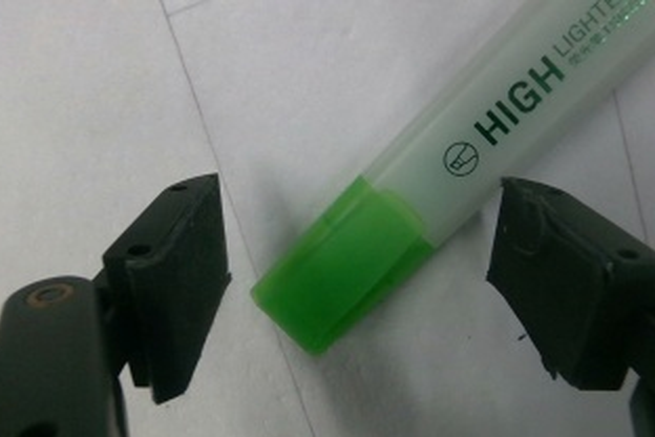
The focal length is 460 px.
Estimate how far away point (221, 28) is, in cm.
11.0
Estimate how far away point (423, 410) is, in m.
0.124
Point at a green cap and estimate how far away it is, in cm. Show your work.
Pixel: (362, 248)
Endpoints: (283, 327), (407, 204)
Apparent span = √((407 − 283)² + (327 − 204)²) = 175 px
Physical span ≈ 4.1 cm
Distance from the camera = focal length × physical span ÷ apparent span = 460 × 4.1 ÷ 175 = 10.8 cm
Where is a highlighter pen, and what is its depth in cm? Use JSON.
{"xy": [551, 66], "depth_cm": 8.8}
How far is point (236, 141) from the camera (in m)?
0.115
